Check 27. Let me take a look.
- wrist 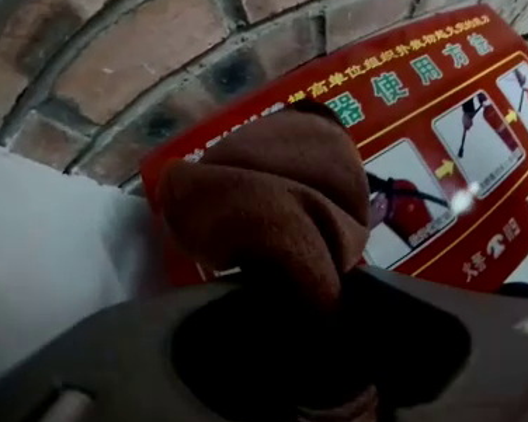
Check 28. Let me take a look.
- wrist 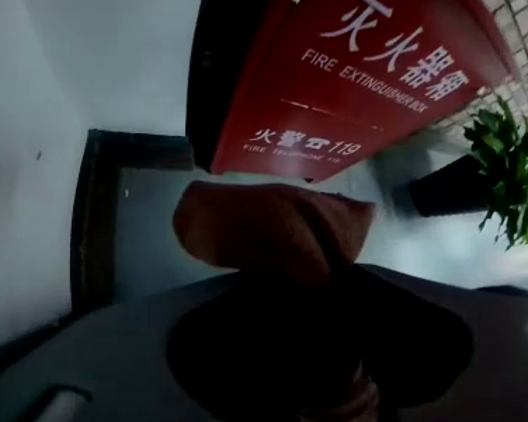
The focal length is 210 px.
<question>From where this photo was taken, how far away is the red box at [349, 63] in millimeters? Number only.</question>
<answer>187</answer>
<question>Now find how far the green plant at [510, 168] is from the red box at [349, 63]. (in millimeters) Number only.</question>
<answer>700</answer>
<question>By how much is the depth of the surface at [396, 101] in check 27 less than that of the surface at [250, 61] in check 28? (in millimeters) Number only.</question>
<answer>94</answer>
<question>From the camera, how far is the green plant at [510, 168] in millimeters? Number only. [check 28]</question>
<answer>377</answer>
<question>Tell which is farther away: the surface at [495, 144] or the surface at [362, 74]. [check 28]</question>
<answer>surface at [495, 144]</answer>
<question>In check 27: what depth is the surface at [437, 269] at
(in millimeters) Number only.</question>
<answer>98</answer>
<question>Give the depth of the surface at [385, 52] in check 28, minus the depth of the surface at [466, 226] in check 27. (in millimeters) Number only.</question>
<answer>69</answer>
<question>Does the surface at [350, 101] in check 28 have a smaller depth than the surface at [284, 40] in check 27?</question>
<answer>No.</answer>
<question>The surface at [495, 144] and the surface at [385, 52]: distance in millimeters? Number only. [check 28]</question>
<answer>602</answer>
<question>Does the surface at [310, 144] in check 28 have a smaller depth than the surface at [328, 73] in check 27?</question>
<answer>No.</answer>
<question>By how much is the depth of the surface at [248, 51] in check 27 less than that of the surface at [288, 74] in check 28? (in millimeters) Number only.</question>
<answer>86</answer>
